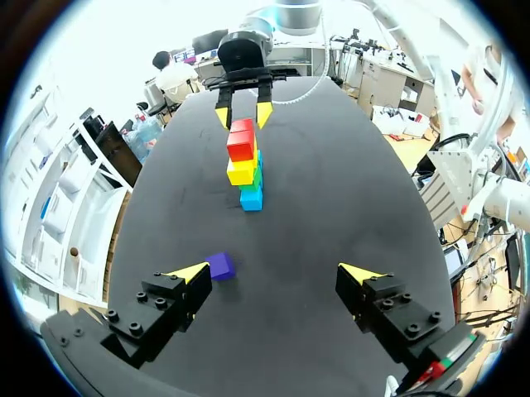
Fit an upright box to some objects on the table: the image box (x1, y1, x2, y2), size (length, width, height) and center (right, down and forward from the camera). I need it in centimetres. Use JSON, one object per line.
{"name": "blue cube", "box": [240, 186, 263, 211], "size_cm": [3.2, 3.0, 3.2], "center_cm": [-2.0, 0.1, 28.5]}

